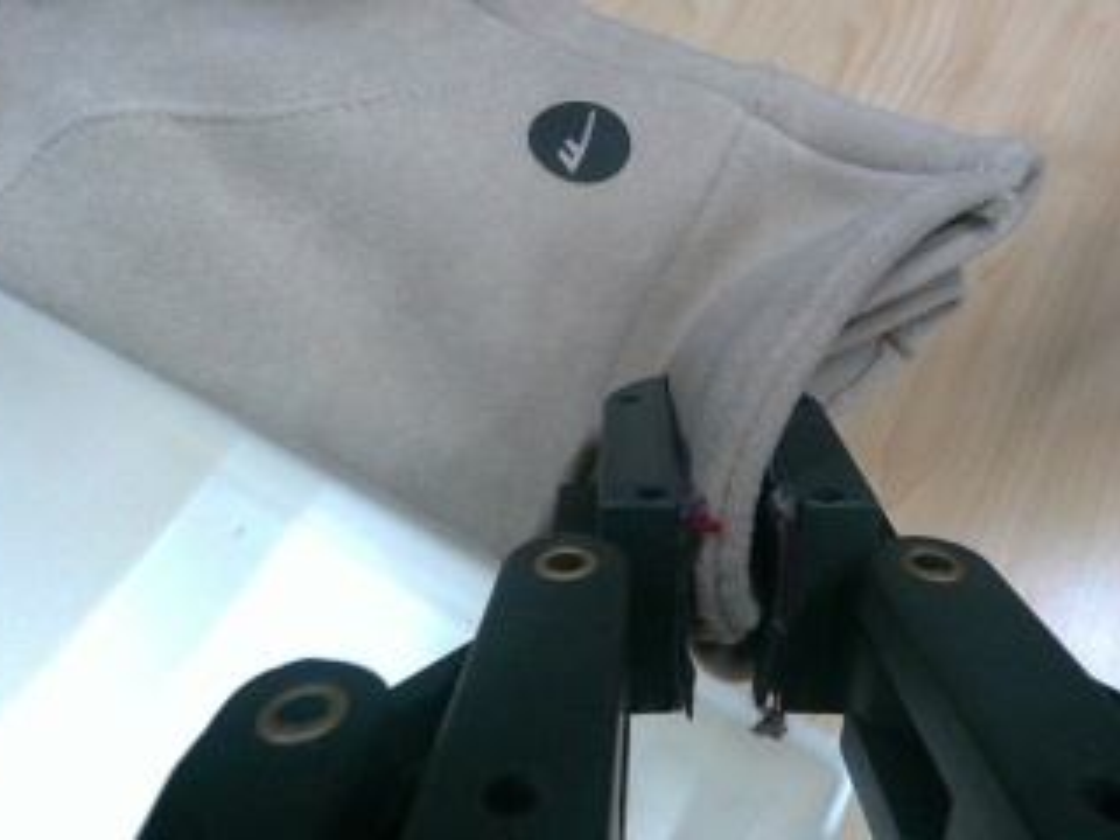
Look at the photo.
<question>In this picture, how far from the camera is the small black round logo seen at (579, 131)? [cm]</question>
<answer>Estimated at 18.9 centimetres.</answer>
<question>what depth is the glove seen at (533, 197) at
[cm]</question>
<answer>The depth is 18.1 centimetres.</answer>
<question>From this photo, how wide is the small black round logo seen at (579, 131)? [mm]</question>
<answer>Something like 25 millimetres.</answer>
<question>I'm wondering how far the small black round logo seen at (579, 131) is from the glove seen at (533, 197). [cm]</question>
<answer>~2.3 centimetres</answer>
